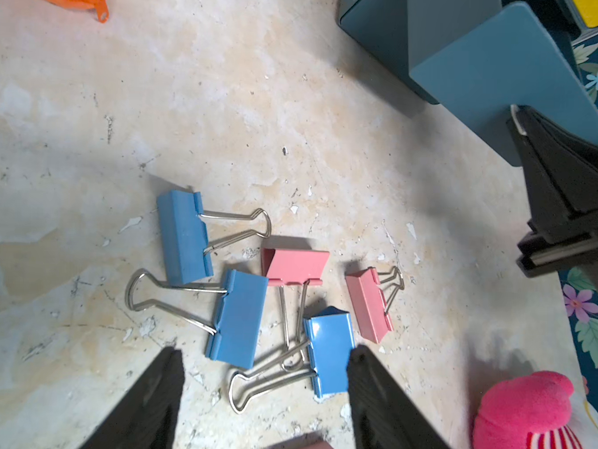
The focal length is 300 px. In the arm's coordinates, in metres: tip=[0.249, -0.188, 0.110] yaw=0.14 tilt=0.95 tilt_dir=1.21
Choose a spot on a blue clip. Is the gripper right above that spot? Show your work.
Blue clip: pixel (232, 345)
Going straight down, the gripper lands at: (176, 331)
Error right in the image ≈ 0.032 m
Error up in the image ≈ -0.009 m
Image right, in the arm's axes = (cos(yaw), sin(yaw)) = (cos(0.14), sin(0.14)) = (0.990, 0.140)
Image up, in the arm's axes = (-sin(yaw), cos(yaw)) = (-0.140, 0.990)
Move = error right × image right + error up × image up = 0.032 × (0.990, 0.140) + (-0.009) × (-0.140, 0.990) = (0.033, -0.004) m
New position = tip + move = (0.249, -0.188) + (0.033, -0.004) = (0.282, -0.192) m
Length of the move = √(0.033² + (-0.004)²) = 0.033 m
Lined up (within 0.02 m)? 0.033 ≥ 0.02, so no
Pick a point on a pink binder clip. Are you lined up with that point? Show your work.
Pink binder clip: pixel (371, 308)
Going straight down, the gripper lands at: (176, 331)
Error right in the image ≈ 0.152 m
Error up in the image ≈ 0.009 m
Image right, in the arm's axes = (cos(yaw), sin(yaw)) = (cos(0.14), sin(0.14)) = (0.990, 0.140)
Image up, in the arm's axes = (-sin(yaw), cos(yaw)) = (-0.140, 0.990)
Move = error right × image right + error up × image up = 0.152 × (0.990, 0.140) + 0.009 × (-0.140, 0.990) = (0.149, 0.030) m
New position = tip + move = (0.249, -0.188) + (0.149, 0.030) = (0.398, -0.158) m
Length of the move = √(0.149² + 0.030²) = 0.152 m
Lined up (within 0.02 m)? 0.152 ≥ 0.02, so no
